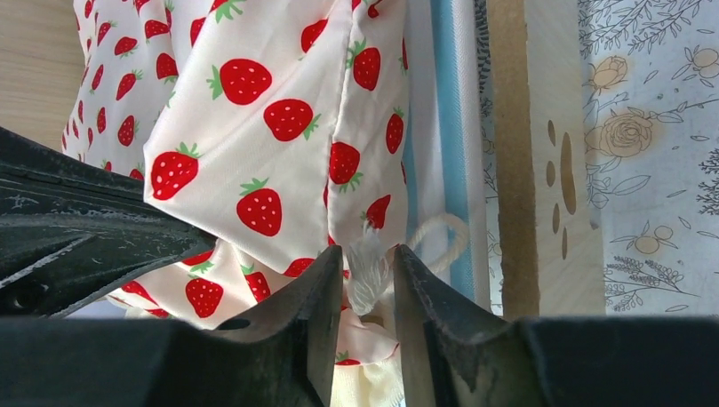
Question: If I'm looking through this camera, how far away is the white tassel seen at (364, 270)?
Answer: Roughly 15.8 cm

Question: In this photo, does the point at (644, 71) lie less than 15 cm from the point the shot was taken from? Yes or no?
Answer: No

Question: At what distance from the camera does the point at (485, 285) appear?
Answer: Roughly 18.1 cm

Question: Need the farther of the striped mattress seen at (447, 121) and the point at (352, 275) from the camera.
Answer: The striped mattress seen at (447, 121)

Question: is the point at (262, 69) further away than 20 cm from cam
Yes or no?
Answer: No

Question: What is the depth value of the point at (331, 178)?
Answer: Roughly 14.6 cm

